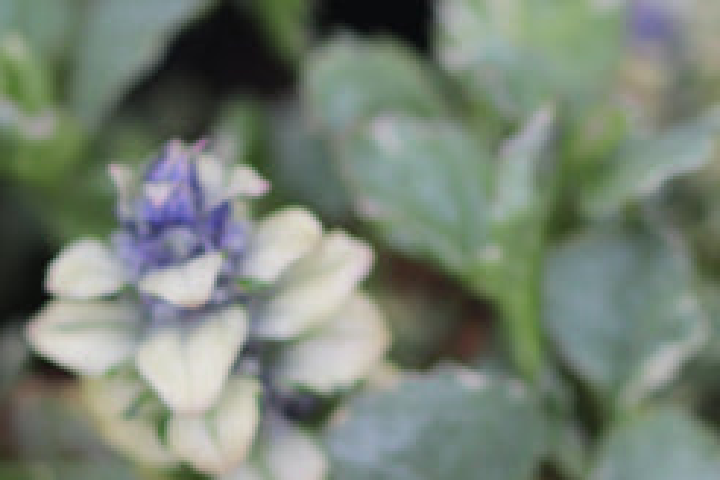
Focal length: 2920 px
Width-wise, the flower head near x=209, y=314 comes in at 3.9cm.
